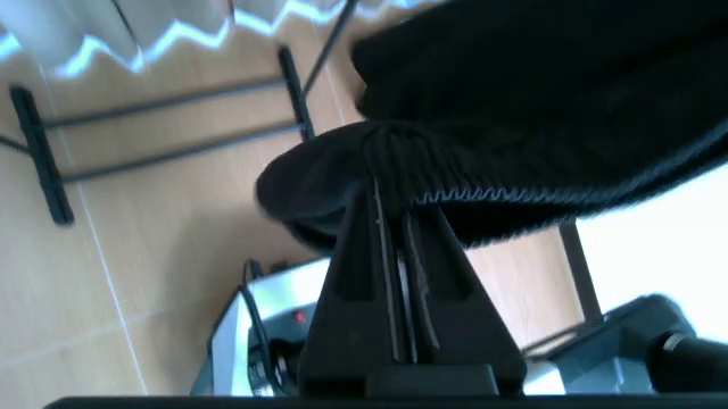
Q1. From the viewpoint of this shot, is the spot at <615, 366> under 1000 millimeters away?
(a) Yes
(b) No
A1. (a) Yes

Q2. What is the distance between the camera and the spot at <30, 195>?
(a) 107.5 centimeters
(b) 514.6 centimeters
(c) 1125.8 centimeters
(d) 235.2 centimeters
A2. (a) 107.5 centimeters

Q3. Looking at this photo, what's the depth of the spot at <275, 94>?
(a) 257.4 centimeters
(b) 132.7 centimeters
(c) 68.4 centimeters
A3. (b) 132.7 centimeters

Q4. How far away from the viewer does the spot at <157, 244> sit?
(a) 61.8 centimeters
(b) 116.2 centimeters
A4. (b) 116.2 centimeters

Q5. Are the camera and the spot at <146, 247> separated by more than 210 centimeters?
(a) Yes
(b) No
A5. (b) No

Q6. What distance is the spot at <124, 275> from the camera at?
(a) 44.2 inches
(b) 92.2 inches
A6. (a) 44.2 inches

